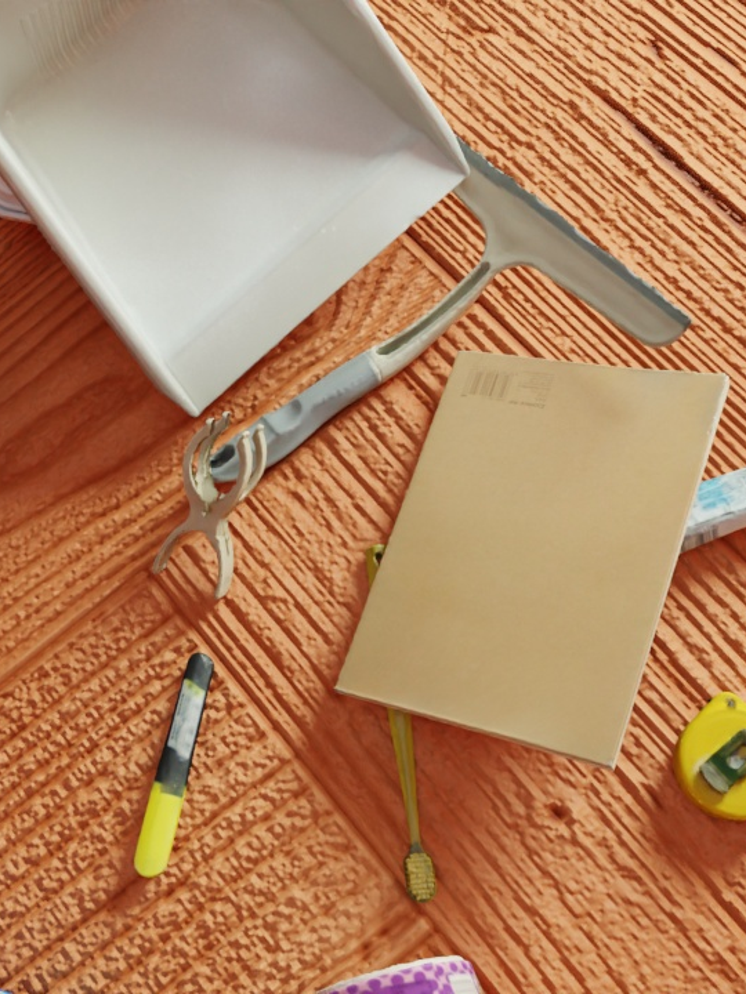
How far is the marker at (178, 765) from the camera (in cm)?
68.8
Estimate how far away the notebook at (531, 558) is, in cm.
65.7
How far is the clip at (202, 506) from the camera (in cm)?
70.0
